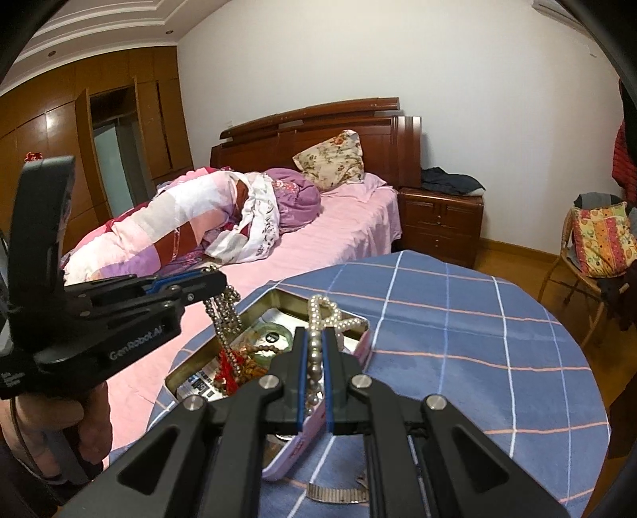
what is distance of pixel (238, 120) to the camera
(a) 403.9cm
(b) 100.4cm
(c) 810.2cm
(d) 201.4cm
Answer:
(d) 201.4cm
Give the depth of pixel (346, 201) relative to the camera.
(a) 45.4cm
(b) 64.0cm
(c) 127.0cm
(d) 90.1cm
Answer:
(c) 127.0cm
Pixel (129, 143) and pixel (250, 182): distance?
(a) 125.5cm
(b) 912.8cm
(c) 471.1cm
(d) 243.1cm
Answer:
(d) 243.1cm
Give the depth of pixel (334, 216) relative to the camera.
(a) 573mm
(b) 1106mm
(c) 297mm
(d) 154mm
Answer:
(b) 1106mm
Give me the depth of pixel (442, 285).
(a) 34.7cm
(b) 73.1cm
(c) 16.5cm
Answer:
(a) 34.7cm
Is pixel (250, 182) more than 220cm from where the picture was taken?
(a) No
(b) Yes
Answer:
(a) No
